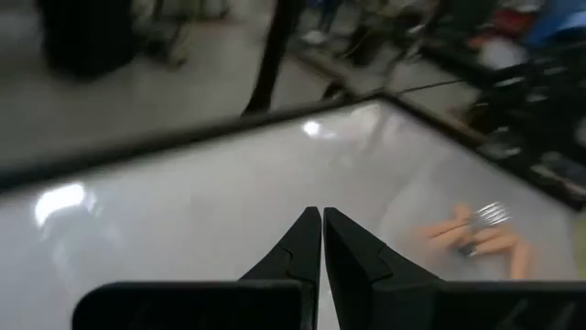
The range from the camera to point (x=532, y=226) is 48.6 cm.
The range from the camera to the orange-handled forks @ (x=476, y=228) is 41.6 cm.
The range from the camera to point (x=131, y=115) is 191.2 cm.
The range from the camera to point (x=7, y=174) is 26.8 cm.
